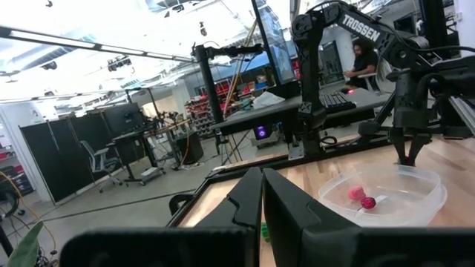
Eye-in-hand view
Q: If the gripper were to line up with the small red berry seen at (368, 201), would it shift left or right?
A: Right
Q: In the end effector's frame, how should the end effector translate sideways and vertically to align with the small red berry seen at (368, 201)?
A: Right 225 mm / down 208 mm
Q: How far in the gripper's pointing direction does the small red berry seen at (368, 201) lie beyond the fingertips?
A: About 275 mm
